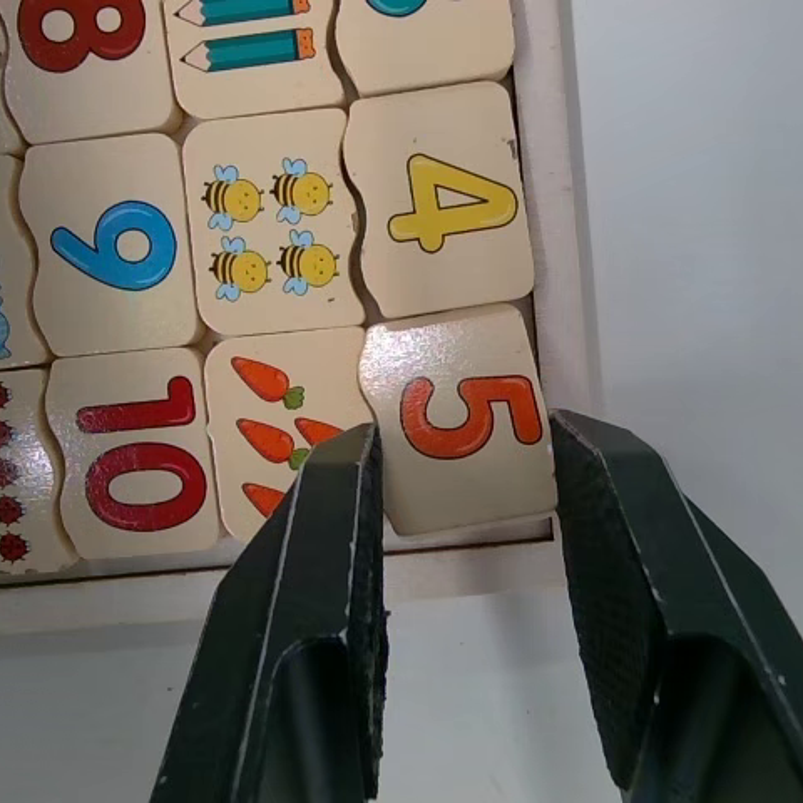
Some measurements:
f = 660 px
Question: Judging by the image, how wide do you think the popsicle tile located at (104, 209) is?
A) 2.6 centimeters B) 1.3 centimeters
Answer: A

